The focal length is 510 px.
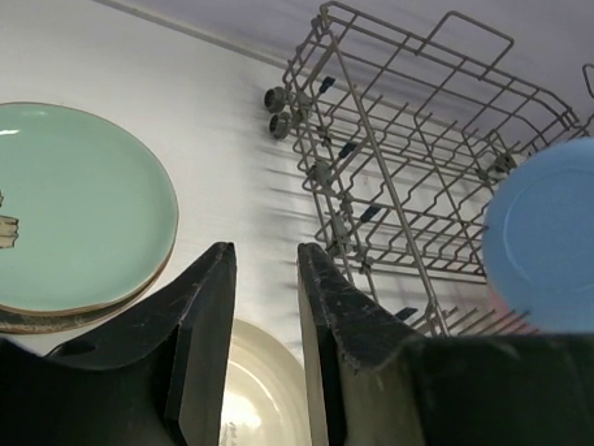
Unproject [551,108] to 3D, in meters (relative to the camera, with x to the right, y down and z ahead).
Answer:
(0.463, -0.208, 0.921)

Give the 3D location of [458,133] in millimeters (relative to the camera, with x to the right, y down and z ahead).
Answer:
(286, -160, 903)

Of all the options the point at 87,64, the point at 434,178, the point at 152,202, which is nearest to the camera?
the point at 152,202

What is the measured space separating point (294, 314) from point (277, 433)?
11.7 cm

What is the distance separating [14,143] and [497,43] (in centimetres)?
70.8

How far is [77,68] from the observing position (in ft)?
1.760

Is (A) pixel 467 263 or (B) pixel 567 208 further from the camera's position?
(A) pixel 467 263

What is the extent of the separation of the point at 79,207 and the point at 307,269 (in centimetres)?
34.6

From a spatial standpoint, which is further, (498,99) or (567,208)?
(498,99)

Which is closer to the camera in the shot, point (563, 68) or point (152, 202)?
point (152, 202)

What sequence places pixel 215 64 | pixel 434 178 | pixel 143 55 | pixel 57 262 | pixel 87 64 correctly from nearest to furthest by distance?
1. pixel 57 262
2. pixel 87 64
3. pixel 143 55
4. pixel 215 64
5. pixel 434 178

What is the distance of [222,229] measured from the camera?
521 mm

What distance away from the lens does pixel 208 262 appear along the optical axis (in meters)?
0.124

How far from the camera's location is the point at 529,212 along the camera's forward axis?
0.526 metres

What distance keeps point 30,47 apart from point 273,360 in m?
0.409

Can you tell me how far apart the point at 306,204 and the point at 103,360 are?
0.544 metres

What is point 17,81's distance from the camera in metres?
0.489

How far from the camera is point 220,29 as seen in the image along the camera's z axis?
2.281 ft

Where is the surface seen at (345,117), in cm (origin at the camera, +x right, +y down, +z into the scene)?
(7.0, -15.6, 74.5)

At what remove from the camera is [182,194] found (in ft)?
1.702

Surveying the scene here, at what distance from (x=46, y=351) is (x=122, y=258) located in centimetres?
8.6

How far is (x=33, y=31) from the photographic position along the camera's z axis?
1.750ft

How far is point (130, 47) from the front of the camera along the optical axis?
0.596 m
